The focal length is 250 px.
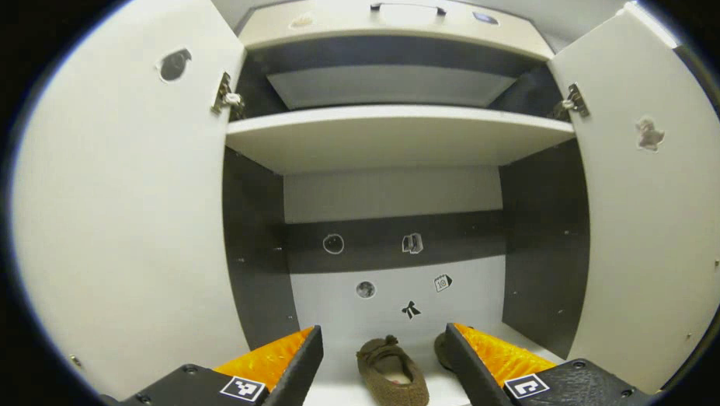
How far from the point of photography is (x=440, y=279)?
0.480m

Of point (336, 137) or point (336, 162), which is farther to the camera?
point (336, 162)

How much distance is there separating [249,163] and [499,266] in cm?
54.8

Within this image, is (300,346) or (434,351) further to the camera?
(434,351)

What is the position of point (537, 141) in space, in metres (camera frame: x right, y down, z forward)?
(0.259, -0.111, 0.290)

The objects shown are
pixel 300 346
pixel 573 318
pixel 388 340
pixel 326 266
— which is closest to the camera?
pixel 300 346

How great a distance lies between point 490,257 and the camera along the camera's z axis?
483 millimetres

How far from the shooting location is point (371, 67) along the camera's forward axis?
351 mm

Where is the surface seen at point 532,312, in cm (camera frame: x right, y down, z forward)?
(33.1, 23.9, 35.3)

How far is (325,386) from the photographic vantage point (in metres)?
0.319

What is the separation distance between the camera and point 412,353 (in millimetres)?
416

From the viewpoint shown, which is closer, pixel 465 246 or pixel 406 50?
pixel 406 50

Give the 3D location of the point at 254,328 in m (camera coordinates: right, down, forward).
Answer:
(-0.153, 0.191, 0.281)

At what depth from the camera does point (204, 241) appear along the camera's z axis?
0.198 meters

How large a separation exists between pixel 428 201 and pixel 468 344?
41.4 cm

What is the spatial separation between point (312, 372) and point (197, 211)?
0.580 feet

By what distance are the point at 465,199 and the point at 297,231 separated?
36.0cm

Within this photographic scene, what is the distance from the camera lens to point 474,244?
486mm

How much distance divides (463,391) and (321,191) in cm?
49.5

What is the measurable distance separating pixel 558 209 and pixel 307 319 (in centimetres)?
54.1

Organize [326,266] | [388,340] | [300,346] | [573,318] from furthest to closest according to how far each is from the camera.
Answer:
1. [326,266]
2. [388,340]
3. [573,318]
4. [300,346]

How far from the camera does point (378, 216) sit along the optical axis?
0.494 meters

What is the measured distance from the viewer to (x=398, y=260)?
48.6 cm
